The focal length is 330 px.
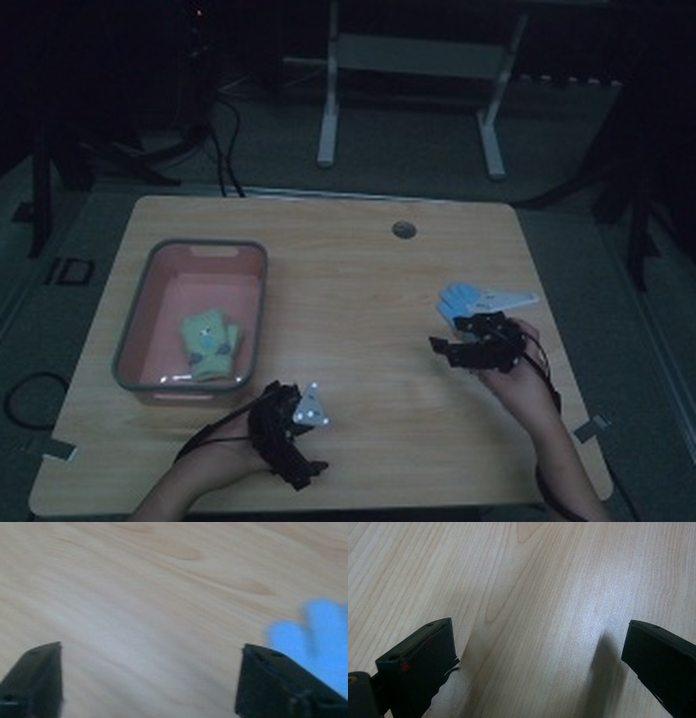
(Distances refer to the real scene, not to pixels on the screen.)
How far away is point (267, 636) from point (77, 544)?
138mm

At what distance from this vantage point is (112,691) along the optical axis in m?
0.171

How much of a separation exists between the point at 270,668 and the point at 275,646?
0.361ft

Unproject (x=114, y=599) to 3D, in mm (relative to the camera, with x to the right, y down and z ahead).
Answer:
(-37, -13, 206)

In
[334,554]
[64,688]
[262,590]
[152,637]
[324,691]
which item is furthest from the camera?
[334,554]

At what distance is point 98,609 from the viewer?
7.88 inches

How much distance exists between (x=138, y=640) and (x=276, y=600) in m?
0.089

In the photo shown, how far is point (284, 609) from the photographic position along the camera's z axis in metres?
0.214

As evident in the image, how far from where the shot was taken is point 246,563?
233mm

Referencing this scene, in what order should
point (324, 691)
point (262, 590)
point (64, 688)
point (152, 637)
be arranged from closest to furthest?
point (324, 691)
point (64, 688)
point (152, 637)
point (262, 590)

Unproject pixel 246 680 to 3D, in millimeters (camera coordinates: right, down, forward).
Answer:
(20, 17, 97)

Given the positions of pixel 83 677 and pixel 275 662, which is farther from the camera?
pixel 83 677

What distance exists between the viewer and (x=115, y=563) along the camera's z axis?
0.731 feet

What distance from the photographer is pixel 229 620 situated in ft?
0.672

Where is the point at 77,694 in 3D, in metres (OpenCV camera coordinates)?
(-0.051, 0.039, 0.168)

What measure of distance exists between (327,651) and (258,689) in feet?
0.380

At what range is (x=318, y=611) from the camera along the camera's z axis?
209 mm

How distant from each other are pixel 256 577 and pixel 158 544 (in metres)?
0.068

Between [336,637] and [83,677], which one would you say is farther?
[336,637]

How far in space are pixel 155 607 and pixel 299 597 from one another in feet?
0.288

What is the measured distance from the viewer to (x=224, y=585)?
221 millimetres

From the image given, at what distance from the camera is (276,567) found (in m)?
0.234

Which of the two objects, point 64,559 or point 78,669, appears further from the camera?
point 64,559
